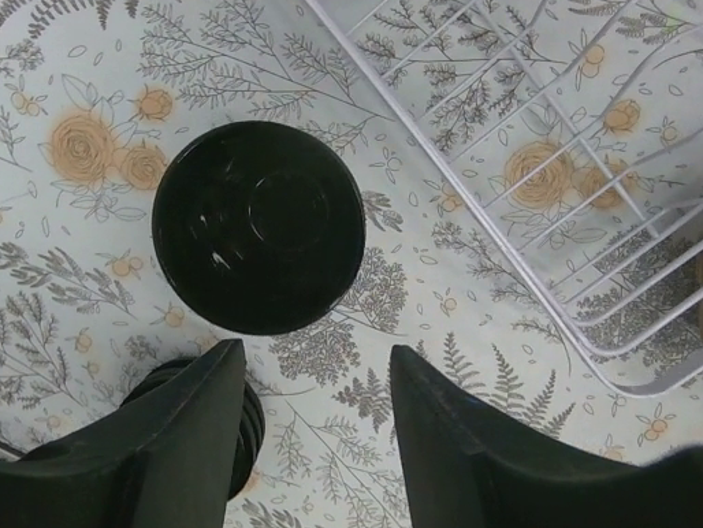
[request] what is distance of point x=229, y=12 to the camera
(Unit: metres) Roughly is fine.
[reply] About 0.31 m from the camera.
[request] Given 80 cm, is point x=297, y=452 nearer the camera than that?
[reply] yes
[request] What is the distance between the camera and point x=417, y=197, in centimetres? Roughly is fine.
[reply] Roughly 33 cm.
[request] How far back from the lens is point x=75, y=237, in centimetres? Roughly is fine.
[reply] Roughly 34 cm.
